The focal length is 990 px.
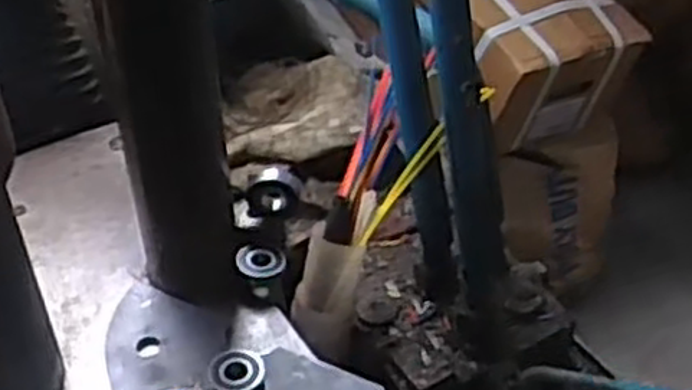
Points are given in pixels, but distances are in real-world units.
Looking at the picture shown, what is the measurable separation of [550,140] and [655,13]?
23.6 centimetres

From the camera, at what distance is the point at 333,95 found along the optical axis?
0.957 m

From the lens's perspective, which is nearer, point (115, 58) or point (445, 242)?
point (115, 58)

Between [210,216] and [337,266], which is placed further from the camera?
[337,266]

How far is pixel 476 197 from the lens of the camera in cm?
71.1

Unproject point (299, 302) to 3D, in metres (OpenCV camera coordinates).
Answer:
(-0.035, 0.083, 0.763)

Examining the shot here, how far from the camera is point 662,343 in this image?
1.278 m

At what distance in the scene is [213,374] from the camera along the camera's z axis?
63.1 cm

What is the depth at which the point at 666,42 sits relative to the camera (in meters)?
1.373

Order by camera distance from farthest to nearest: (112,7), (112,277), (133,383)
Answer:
(112,277) > (133,383) > (112,7)

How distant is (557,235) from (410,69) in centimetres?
58.0

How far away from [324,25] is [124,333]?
1.997ft

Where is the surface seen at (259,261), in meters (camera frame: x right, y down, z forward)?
(-0.061, 0.047, 0.704)

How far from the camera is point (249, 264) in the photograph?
2.304 ft

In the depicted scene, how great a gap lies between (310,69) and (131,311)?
1.424 ft

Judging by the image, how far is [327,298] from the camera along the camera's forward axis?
2.486 feet

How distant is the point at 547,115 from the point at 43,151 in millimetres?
639

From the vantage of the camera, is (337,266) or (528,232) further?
(528,232)

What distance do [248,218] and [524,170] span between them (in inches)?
22.15

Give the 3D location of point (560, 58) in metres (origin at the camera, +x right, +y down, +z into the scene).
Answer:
(0.237, -0.150, 1.097)

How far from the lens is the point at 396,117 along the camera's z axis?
742 mm

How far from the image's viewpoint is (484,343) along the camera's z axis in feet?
2.545

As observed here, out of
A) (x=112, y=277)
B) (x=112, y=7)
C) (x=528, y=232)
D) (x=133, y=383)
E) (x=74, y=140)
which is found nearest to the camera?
(x=112, y=7)
